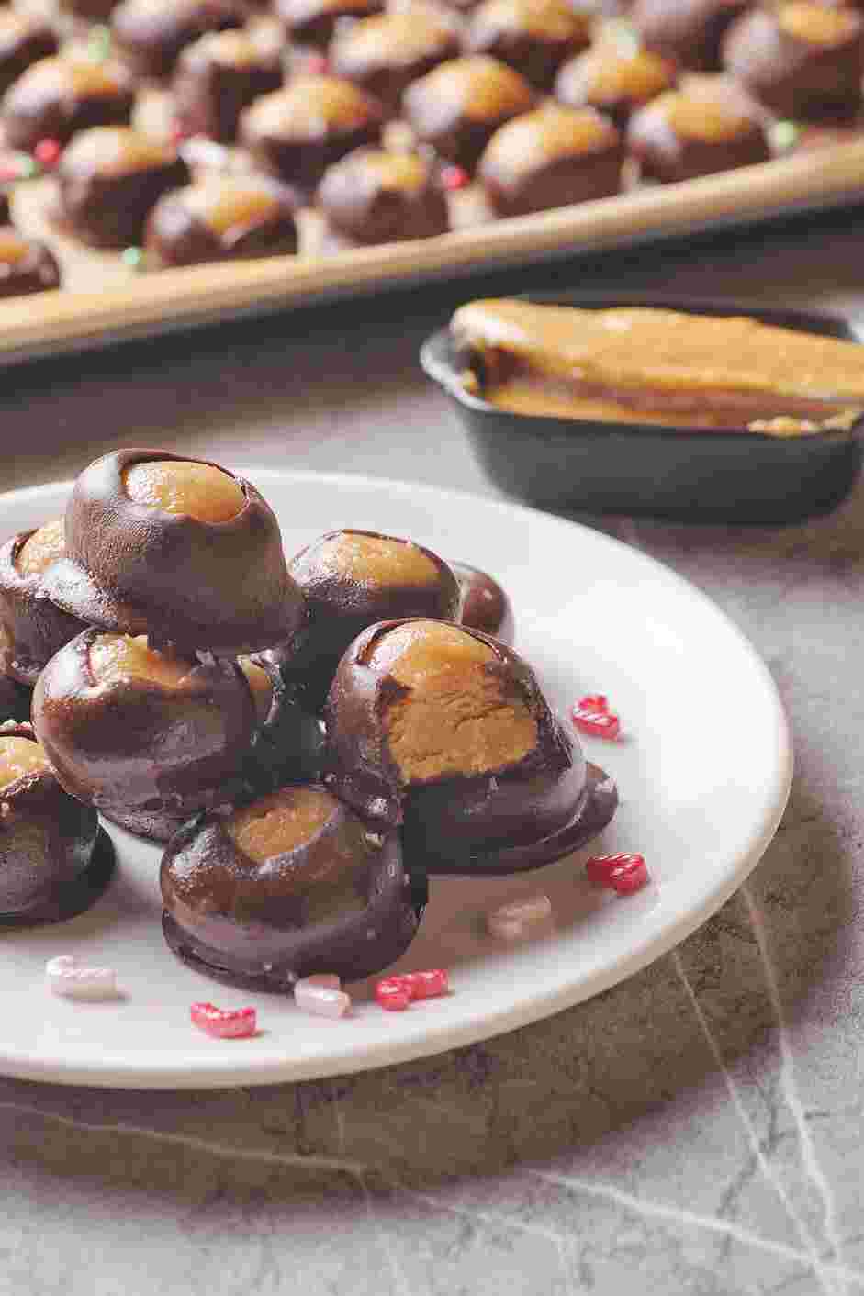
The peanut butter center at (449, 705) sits 33cm from the camera.
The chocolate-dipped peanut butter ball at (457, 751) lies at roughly 33cm from the camera.
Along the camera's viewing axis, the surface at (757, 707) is 37cm out.
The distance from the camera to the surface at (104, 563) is 33cm.
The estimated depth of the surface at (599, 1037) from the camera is 34cm.
